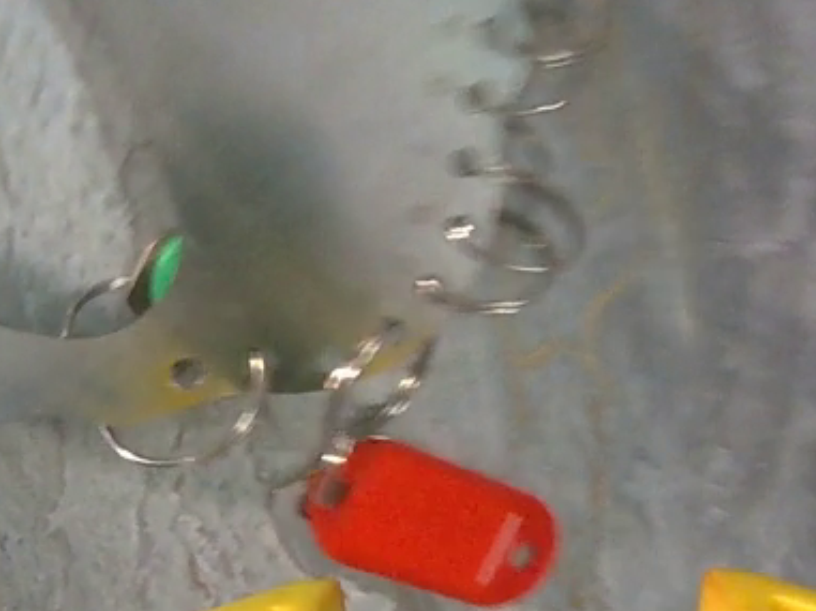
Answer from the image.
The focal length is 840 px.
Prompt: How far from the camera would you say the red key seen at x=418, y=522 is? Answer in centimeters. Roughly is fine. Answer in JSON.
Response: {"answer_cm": 14}

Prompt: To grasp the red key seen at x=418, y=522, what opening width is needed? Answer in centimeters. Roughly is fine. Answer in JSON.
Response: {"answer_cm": 2}

